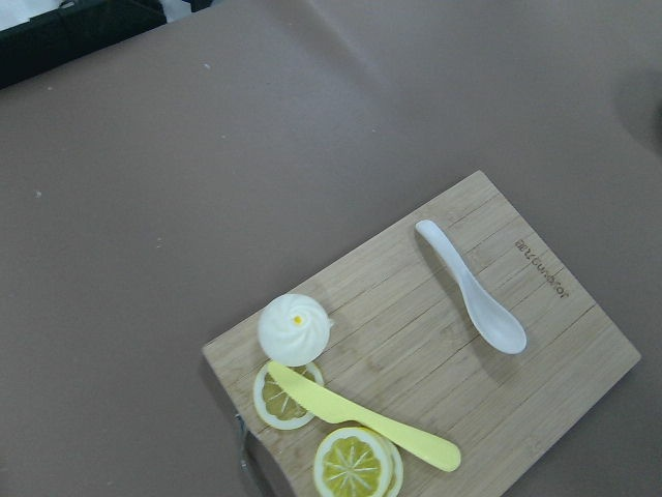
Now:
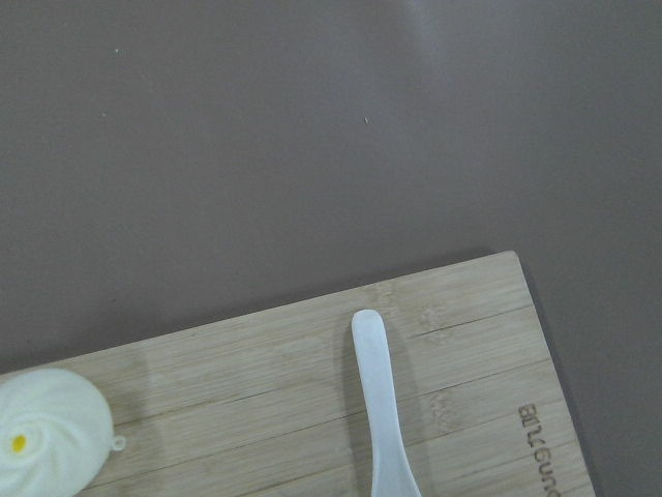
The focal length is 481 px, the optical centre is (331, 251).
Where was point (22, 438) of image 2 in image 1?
[298, 317]
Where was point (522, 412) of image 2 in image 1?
[518, 245]
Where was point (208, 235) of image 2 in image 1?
[317, 216]
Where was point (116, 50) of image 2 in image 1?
[221, 136]
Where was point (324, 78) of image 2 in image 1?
[339, 115]
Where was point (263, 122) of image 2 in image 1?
[318, 149]
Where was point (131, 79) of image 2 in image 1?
[237, 149]
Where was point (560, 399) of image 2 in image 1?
[533, 232]
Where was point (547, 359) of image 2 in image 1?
[518, 216]
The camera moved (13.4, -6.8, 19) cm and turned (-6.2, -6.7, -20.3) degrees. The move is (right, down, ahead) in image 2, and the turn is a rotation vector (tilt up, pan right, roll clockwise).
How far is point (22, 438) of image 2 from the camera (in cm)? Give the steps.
In image 1: (298, 317)
Lens distortion: small
Without the rotation = (298, 317) rotated by (6.2, 6.7, 20.3) degrees = (342, 260)
Parallax in x = 342 - 22 = 320 px
Pixels from centre = 342 - 331 = 11 px
Depth = (focal length * move right - pixels from centre * move ahead) / parallax = (481 * 13.4 - 11 * 19) / 320 = (6445.4 - 209) / 320 = 6236.4 / 320 = 19.5 cm
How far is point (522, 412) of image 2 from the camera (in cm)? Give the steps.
In image 1: (518, 245)
Lens distortion: small
Without the rotation = (518, 245) rotated by (6.2, 6.7, 20.3) degrees = (584, 271)
Parallax in y = 271 - 412 = -141 px
Pixels from centre = 271 - 251 = 20 px
Depth = (focal length * move down - pixels from centre * move ahead) / parallax = (481 * (-6.8) - 20 * 19) / (-141) = (-3270.8 - 380) / (-141) = -3650.8 / (-141) = 25.9 cm
